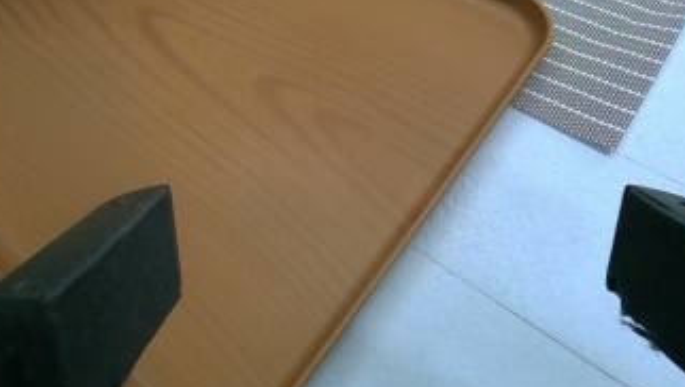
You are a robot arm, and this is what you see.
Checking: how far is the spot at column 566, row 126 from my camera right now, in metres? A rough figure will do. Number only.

0.21

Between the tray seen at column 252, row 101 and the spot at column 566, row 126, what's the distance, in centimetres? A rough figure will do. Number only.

15

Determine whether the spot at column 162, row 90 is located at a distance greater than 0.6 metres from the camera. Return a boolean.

False

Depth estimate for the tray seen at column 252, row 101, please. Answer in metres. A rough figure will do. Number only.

0.23

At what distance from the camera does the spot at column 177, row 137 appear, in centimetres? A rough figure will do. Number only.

23

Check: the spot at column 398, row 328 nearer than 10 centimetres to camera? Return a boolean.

False

